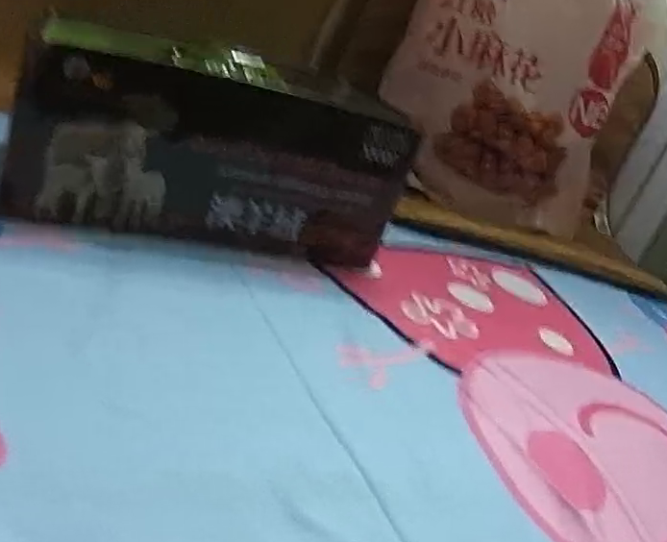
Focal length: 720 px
what depth is pixel 640,318 at -> 53.0 centimetres
What's the additional depth of pixel 423,235 compared with pixel 88,381? -> 26.9 centimetres
pixel 78,229 vs pixel 439,462, which is further away -> Pixel 78,229
Looking at this photo, is pixel 353,362 farther from the camera than pixel 410,510? (Y/N) -> Y
Straight-line distance, pixel 410,510 to pixel 88,381? -> 11.6 centimetres
